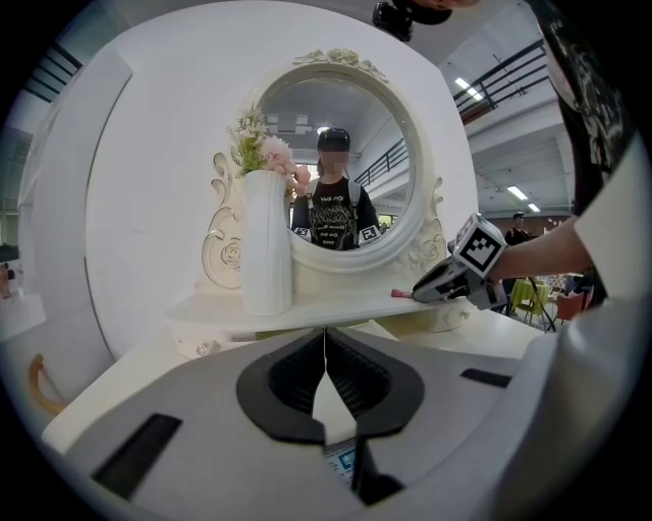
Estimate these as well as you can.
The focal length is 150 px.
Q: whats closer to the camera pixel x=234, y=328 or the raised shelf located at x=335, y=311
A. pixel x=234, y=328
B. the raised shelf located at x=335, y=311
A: A
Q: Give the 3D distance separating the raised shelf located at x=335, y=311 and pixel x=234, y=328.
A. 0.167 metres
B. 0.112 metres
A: A
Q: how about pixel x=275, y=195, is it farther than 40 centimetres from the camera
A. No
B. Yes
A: A
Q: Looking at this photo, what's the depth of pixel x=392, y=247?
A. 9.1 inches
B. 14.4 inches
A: B
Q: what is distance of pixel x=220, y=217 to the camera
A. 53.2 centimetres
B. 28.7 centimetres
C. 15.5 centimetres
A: B
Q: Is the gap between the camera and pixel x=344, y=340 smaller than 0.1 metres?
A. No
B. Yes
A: B
